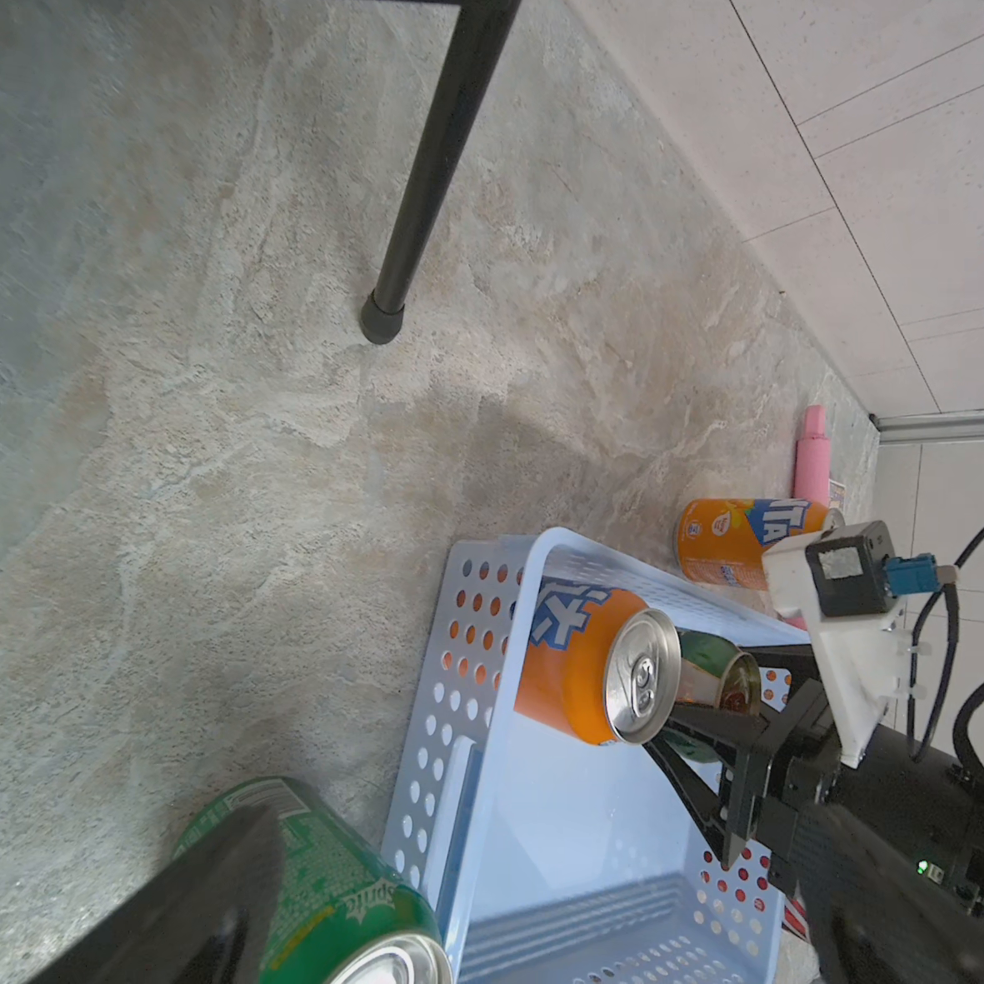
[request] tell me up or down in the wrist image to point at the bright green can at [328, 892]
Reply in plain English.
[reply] Down, toward the bright green can at [328, 892].
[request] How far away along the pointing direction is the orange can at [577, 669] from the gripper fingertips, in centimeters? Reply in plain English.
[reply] 11.2 cm in the pointing direction.
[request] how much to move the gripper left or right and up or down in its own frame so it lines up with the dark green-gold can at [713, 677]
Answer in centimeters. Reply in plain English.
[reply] The in-plane displacement from the gripper axis to the dark green-gold can at [713, 677] amounts to 8.9 cm to the right and 11.6 cm down.
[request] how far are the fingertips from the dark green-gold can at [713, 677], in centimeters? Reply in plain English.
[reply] The fingertips are 21.6 cm from the dark green-gold can at [713, 677].
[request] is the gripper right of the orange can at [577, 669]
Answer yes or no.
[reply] no
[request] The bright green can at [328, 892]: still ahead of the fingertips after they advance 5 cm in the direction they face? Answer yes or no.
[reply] no
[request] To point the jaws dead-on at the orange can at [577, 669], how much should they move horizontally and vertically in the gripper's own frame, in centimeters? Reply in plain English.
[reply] To line the gripper up with the orange can at [577, 669] in its own frame, it should move 1.4 cm to the right and 6.8 cm down.
